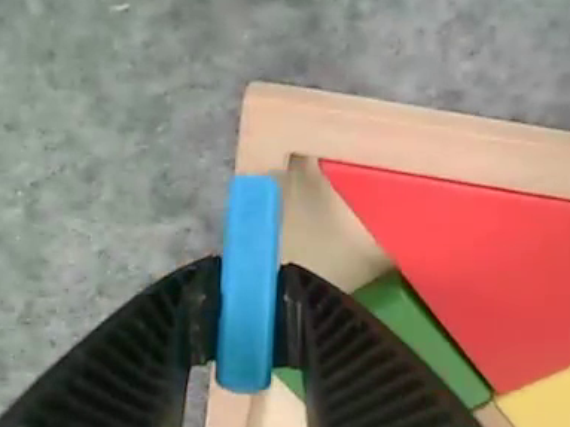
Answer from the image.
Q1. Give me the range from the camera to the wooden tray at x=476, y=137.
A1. Approximately 0.117 m

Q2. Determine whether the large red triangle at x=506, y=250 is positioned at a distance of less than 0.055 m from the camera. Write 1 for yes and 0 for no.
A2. 0

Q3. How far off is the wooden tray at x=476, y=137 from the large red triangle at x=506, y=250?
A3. Approximately 0.025 m

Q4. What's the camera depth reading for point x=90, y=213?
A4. Approximately 0.142 m

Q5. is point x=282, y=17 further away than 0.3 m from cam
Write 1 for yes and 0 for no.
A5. 0

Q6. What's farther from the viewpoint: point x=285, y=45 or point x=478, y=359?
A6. Point x=478, y=359

